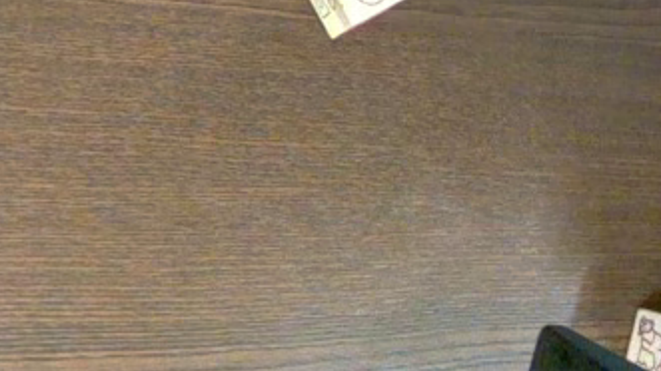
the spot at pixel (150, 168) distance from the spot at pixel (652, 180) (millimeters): 223
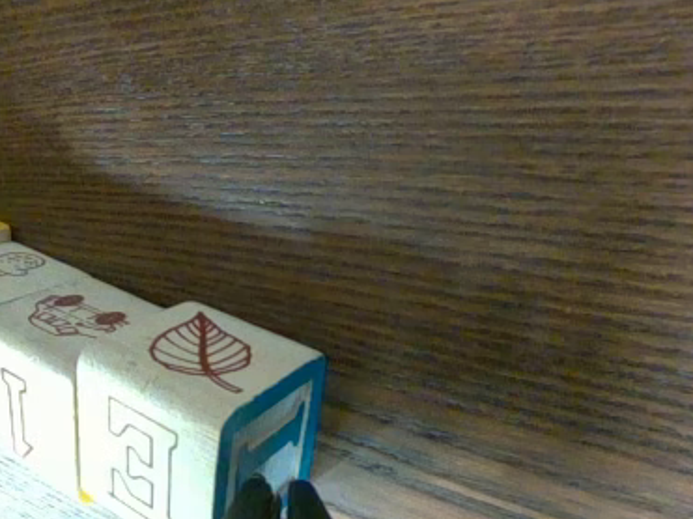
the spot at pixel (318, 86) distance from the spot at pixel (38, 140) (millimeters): 75
